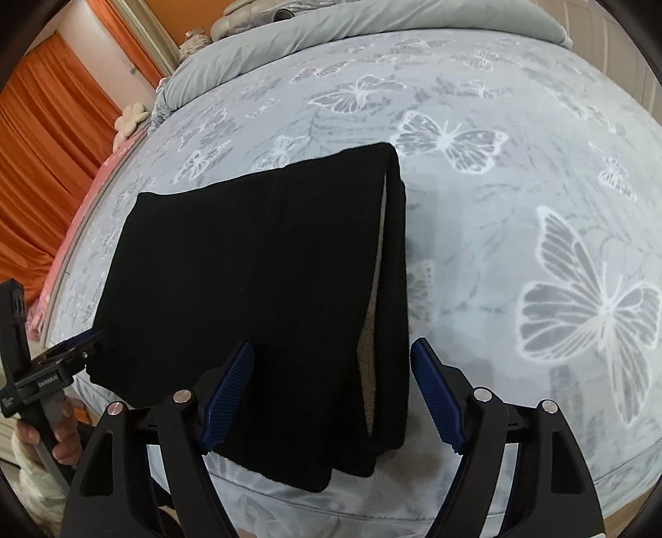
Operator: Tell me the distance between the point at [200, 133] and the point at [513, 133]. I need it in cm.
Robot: ~57.4 centimetres
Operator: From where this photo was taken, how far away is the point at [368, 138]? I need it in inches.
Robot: ~9.1 inches
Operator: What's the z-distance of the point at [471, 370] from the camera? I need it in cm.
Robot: ~11.8 centimetres
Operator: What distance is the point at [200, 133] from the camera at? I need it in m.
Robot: ~0.449 metres
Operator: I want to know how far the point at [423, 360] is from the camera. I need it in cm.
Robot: ~9.7 centimetres
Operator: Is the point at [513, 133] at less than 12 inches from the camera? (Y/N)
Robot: Y
